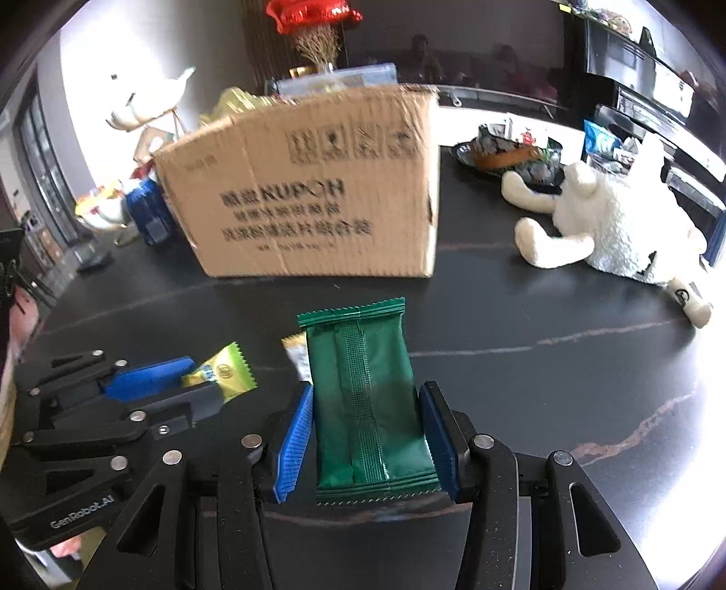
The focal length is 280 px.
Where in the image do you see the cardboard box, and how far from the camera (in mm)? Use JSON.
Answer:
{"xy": [317, 189], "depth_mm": 182}

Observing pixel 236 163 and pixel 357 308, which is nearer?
pixel 357 308

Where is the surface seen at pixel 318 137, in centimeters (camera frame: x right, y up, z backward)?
(-3.1, 11.1, -15.1)

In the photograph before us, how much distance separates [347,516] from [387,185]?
20.9cm

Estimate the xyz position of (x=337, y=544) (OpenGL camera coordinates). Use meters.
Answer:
(-0.017, -0.133, -0.119)

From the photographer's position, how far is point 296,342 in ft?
0.657

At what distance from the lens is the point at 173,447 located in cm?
16.0

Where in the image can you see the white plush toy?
(612, 227)

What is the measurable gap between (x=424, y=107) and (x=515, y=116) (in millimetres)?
312

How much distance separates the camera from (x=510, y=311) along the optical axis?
0.211 m

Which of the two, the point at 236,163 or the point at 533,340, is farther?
the point at 533,340

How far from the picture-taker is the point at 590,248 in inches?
8.31

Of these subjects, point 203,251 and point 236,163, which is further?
point 203,251

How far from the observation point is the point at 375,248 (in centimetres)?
21.7

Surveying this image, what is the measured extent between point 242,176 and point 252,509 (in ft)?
0.674

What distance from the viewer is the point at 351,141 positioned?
0.152 metres

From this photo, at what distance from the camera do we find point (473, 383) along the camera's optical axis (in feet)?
0.580

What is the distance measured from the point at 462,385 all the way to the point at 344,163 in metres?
0.168

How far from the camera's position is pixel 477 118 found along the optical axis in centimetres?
97.5
